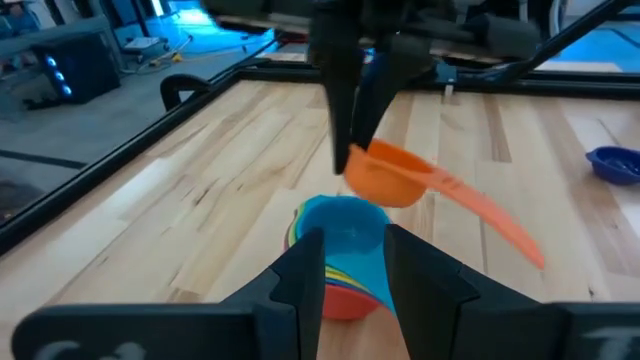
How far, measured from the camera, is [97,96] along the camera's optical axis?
3.214 m

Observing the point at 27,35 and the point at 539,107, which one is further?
the point at 27,35

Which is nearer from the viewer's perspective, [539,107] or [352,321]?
[352,321]

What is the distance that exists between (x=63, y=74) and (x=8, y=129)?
0.644 m

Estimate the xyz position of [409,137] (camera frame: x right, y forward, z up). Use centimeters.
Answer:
(12.2, 45.7, 6.5)

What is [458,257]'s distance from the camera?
0.288 metres

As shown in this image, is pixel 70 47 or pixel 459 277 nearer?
pixel 459 277

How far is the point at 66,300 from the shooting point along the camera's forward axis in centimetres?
27.6

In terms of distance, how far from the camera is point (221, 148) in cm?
46.6

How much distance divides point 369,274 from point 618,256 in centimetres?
23.8

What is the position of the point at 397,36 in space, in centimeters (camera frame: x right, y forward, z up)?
(4.0, 17.5, 8.0)

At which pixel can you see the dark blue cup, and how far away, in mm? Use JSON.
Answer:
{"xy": [615, 159], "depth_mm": 364}

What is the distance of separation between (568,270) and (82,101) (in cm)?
389.9

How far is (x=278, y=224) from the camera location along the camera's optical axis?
1.097ft

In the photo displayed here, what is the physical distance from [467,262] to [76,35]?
3851 millimetres

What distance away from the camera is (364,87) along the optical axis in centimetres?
19.8

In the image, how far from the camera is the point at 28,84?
119.25 inches

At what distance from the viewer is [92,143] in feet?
7.949
